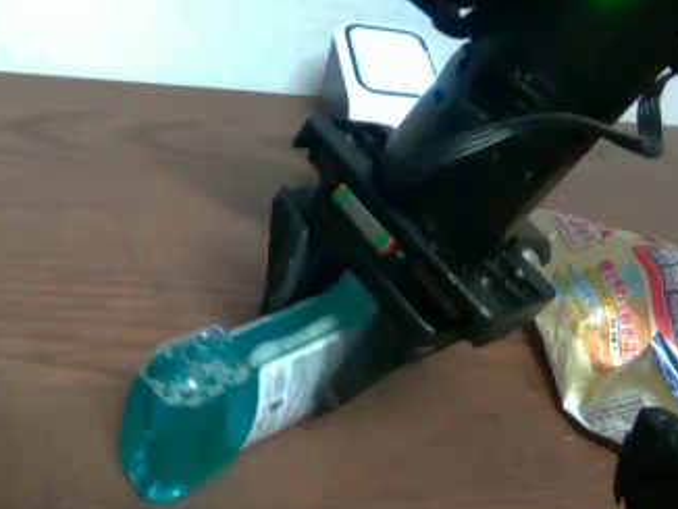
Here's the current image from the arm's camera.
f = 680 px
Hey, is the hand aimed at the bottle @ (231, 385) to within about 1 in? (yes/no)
No

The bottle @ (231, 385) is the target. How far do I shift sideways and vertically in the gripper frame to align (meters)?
Left 0.021 m, down 0.087 m

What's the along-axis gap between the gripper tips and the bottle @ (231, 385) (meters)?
~0.114 m

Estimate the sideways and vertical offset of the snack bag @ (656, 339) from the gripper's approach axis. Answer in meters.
Right 0.184 m, down 0.138 m

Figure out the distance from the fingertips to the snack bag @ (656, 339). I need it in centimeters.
~30.9 cm

